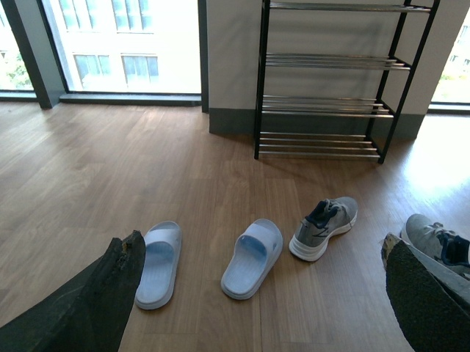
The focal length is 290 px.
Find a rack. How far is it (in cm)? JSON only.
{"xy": [269, 142], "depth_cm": 125.7}
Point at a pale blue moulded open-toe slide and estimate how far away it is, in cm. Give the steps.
Position in the image: (258, 247)
Endpoints: (234, 248), (269, 271)
Apparent size = sqrt((269 - 234)^2 + (271 - 248)^2) = 42 px
True size ≈ 9.9 cm
Distance from the camera = focal length * true size / apparent size = 290 * 9.9 / 42 = 68.4 cm
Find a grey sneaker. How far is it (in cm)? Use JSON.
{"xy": [438, 242], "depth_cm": 70.6}
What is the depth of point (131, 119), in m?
1.48
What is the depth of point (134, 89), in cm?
188.0
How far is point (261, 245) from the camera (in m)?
0.71
